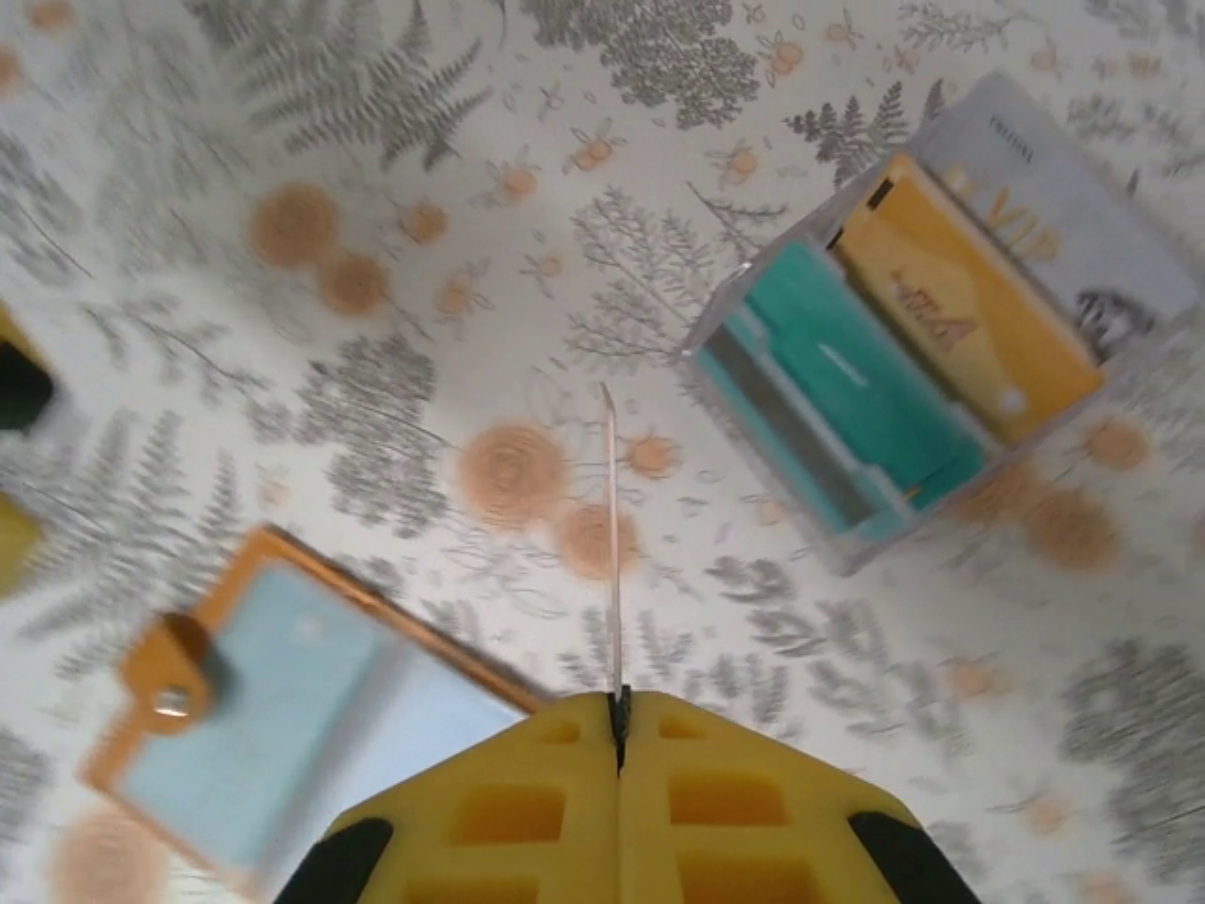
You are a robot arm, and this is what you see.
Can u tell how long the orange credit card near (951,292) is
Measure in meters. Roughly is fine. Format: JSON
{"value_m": 0.09}

